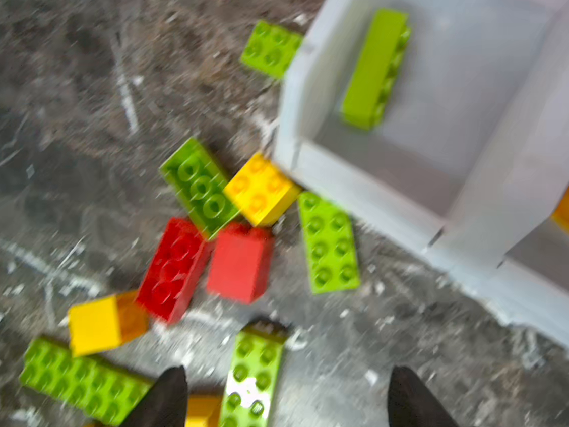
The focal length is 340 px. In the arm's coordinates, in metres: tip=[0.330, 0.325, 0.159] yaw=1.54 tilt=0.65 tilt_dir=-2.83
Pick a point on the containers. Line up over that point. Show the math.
Containers: pixel (354, 196)
Where the gripper would land: (332, 299)
Error right in the image ≈ 0.018 m
Error up in the image ≈ 0.061 m
Image right, in the arm's axes = (cos(yaw), sin(yaw)) = (cos(1.54), sin(1.54)) = (0.031, 1.000)
Image up, in the arm's axes = (-sin(yaw), cos(yaw)) = (-1.000, 0.031)
Move = error right × image right + error up × image up = 0.018 × (0.031, 1.000) + 0.061 × (-1.000, 0.031) = (-0.060, 0.020) m
Goal = tip + move = (0.330, 0.325) + (-0.060, 0.020) = (0.270, 0.345) m
Distance to move = √((-0.060)² + 0.020²) = 0.063 m
Lined up before the move (within 0.02 m)? 0.063 ≥ 0.02, so no
